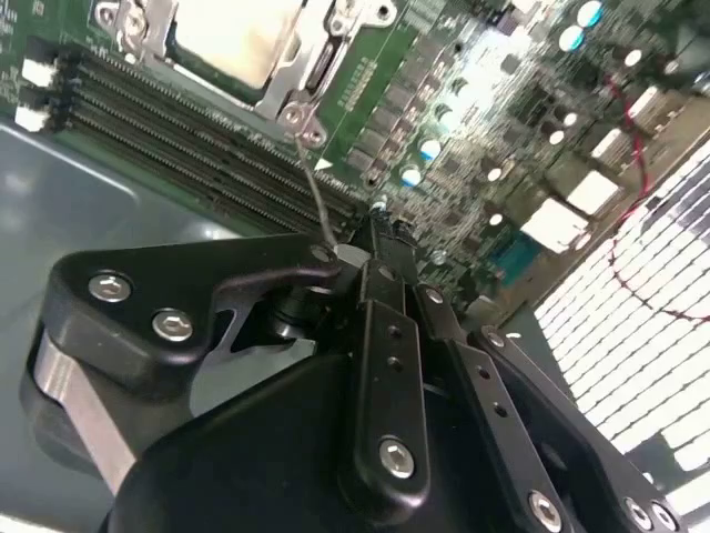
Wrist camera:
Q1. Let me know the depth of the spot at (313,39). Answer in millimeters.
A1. I'd estimate 168 mm.

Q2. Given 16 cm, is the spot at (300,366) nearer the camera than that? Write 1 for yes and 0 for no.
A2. 1

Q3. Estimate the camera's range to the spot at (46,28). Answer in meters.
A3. It's about 0.176 m away.

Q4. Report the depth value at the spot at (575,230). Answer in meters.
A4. It's 0.179 m away.

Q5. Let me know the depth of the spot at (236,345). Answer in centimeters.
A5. Somewhere near 9.9 cm.

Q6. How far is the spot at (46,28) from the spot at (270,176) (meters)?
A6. ~0.105 m

